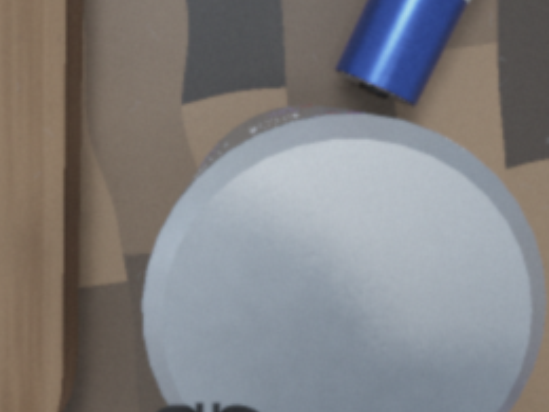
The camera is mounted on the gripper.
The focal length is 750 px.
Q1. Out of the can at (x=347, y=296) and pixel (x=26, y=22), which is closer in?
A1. can at (x=347, y=296)

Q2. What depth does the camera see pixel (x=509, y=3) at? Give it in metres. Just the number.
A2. 0.24

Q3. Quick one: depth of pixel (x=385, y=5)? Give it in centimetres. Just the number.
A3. 21

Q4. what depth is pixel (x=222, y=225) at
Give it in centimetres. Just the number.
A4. 13

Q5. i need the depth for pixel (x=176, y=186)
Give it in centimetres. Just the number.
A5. 24

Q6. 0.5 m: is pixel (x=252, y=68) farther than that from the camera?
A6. no

